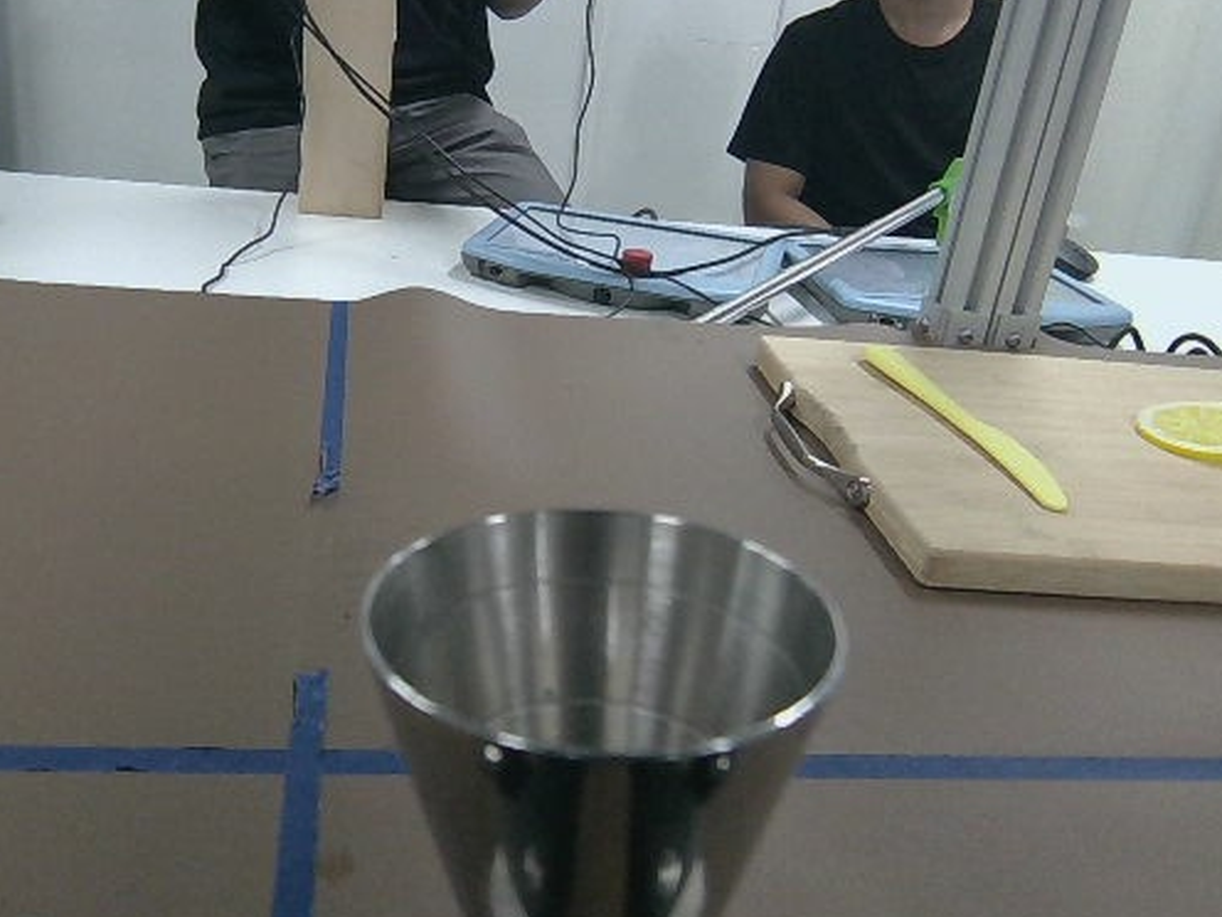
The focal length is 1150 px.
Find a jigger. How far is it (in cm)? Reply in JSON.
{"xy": [607, 681], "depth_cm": 19.5}
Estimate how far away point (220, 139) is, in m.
1.56
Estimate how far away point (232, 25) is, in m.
1.55
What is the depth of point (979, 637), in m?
0.42
